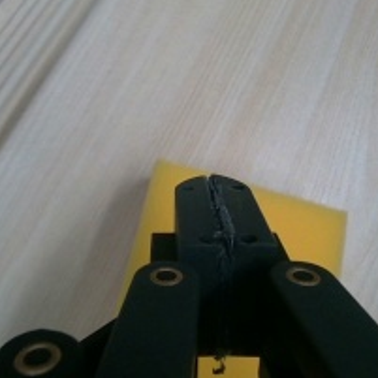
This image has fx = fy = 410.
What depth would a depth sensor at the camera report for the yellow sponge at pixel [300, 226]?
Options: 5.5in | 2.7in
=> 5.5in
How far back from the lens is pixel [286, 92]?
Options: 3.1in | 7.4in | 4.8in | 11.6in
=> 7.4in
Could you estimate how far pixel [112, 51] is from the camera?
Options: 7.0in | 15.1in | 1.5in | 3.2in
=> 7.0in
Estimate, in the real 3D scene, the distance from pixel [166, 77] to the yellow sponge at pixel [300, 226].
Options: 1.7in | 3.4in
=> 3.4in
Could you work out the distance between pixel [112, 51] and pixel [286, 92]?
Options: 3.2in | 6.4in | 1.6in | 0.8in
=> 3.2in
How far off is pixel [166, 77] from whoever took this picture?
Options: 1.8in | 7.0in | 14.0in | 3.5in
=> 7.0in
Pixel [64, 183] is less than 10in from camera, true?
Options: Yes | No
=> Yes
What's the distance between pixel [64, 183] and pixel [200, 115]?
Options: 2.5in | 9.9in | 5.0in
=> 2.5in
